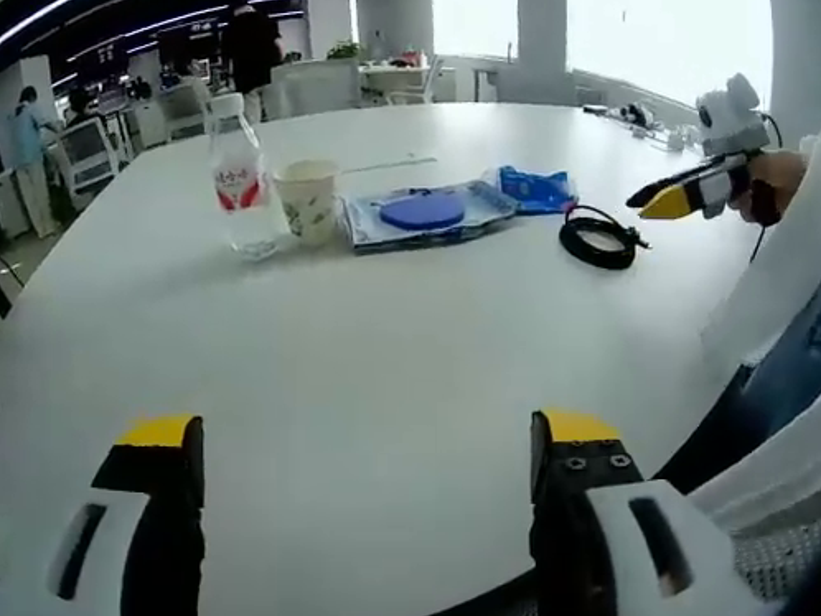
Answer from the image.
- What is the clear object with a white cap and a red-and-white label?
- A plastic bottle
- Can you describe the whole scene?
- A large white table stands in an office, with a bottle, a cup, packets, a blue disc and a coiled black cable on top. Two yellow-tipped gripper fingers reach in from the bottom, and a person on the right holds another yellow-tipped device. Chairs, desks and people can be seen in the background, along with bright windows.
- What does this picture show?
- A gripper's view of a white table in an office, with a bottle, a paper cup, some packets and a coiled black cable on it.
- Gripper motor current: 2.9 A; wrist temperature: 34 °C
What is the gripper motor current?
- 2.9 A
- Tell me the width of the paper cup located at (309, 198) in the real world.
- 5.9 cm.
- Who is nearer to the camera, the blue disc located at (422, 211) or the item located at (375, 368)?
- The item located at (375, 368).
